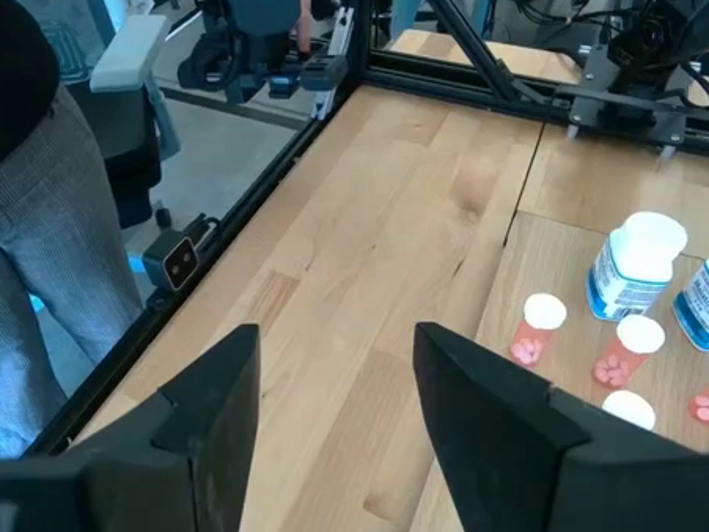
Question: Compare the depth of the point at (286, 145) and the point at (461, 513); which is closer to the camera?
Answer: the point at (461, 513)

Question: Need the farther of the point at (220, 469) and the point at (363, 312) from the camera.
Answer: the point at (363, 312)

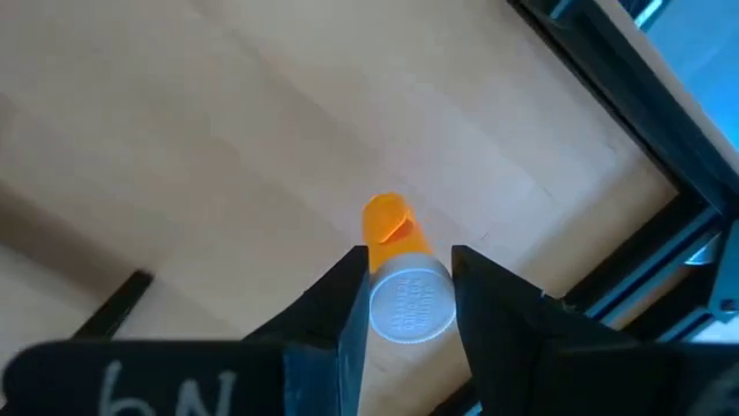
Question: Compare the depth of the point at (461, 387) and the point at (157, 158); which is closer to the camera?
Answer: the point at (157, 158)

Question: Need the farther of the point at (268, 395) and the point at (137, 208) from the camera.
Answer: the point at (137, 208)

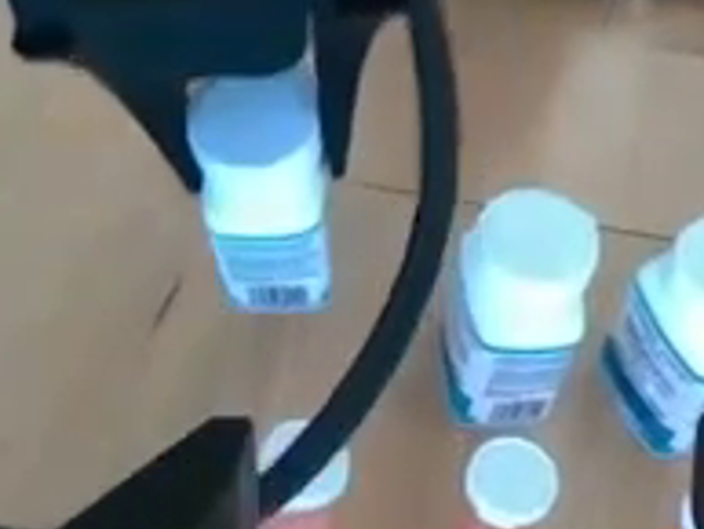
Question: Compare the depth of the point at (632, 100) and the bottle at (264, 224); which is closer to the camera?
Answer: the bottle at (264, 224)

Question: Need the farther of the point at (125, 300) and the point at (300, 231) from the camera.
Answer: the point at (125, 300)

